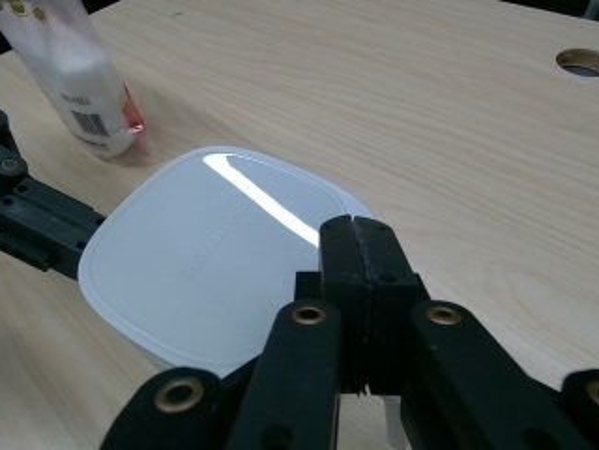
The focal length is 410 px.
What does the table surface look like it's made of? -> It looks like light wood or a wood-grain laminate.
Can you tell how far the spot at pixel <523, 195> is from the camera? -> It's 272 mm away.
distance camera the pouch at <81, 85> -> Somewhere near 274 mm.
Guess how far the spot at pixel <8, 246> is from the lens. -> Roughly 142 mm from the viewpoint.
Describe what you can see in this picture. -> A black robot gripper with closed fingers reaches over a pale, rounded-square plastic lid on a light wood-grain table. Part of another black arm touches the lid's left side, and a clear plastic package with white contents and a barcode stands at the upper left. There is a round hole in the table near the upper right corner.
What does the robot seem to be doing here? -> It seems to be handling or opening a container with a pale lid, using two arms.
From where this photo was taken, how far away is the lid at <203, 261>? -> The depth is 116 mm.
